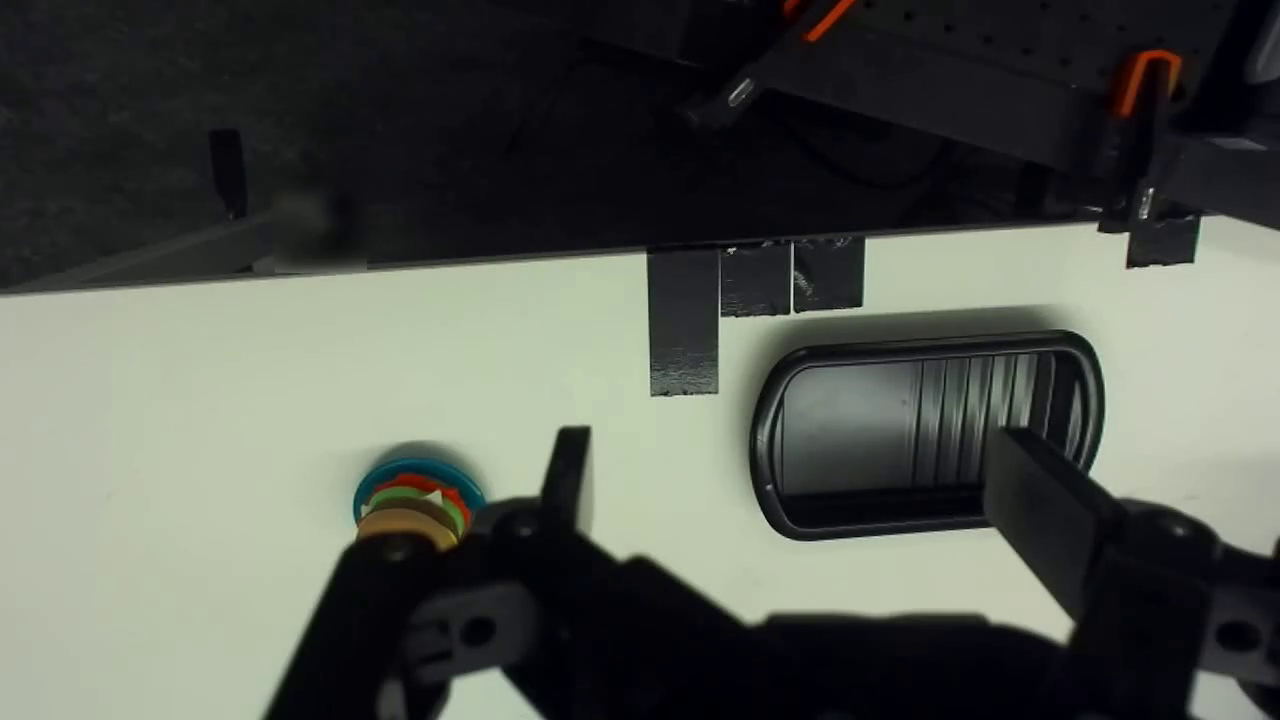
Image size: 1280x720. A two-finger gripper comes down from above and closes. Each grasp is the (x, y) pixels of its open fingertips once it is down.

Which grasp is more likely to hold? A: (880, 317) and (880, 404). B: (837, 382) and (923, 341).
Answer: A

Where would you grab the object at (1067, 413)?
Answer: [[868, 312], [873, 417]]

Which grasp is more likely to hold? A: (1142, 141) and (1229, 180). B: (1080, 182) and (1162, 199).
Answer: B

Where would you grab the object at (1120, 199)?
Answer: [[1099, 141], [1190, 177]]

